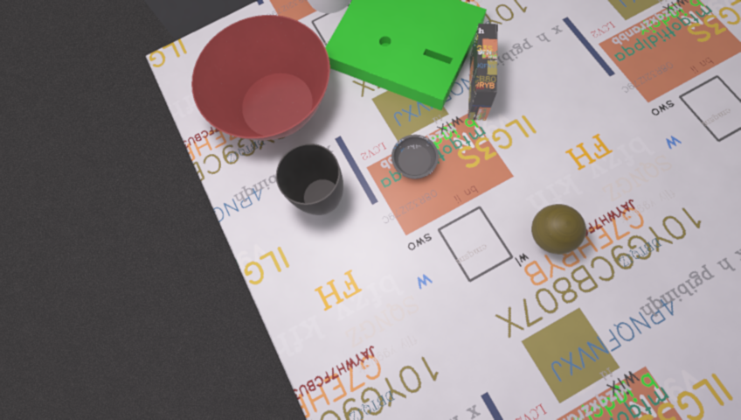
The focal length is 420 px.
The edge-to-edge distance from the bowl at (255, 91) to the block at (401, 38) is 19 mm.
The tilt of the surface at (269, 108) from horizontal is 0 degrees.
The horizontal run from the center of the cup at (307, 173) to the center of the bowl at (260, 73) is 149 mm.
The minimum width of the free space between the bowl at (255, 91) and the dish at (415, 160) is 105 mm.
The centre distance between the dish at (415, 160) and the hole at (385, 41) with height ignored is 164 mm.
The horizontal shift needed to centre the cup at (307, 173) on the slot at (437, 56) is 235 mm.
